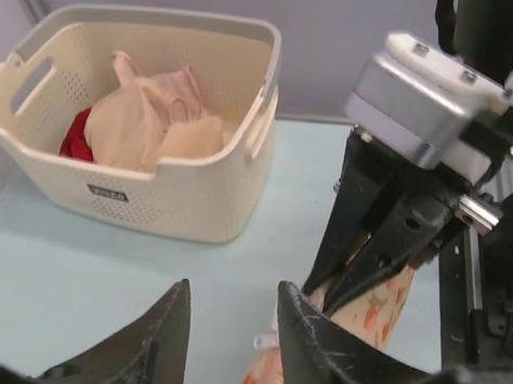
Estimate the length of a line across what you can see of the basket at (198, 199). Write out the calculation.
Physical span ≈ 31.5 cm
Opposite edges: (108, 221), (138, 7)
Span in pixels = √((138 - 108)² + (221 - 7)²) = 216 px
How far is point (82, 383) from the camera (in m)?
0.062
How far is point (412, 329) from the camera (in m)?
0.524
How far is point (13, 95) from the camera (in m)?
0.602
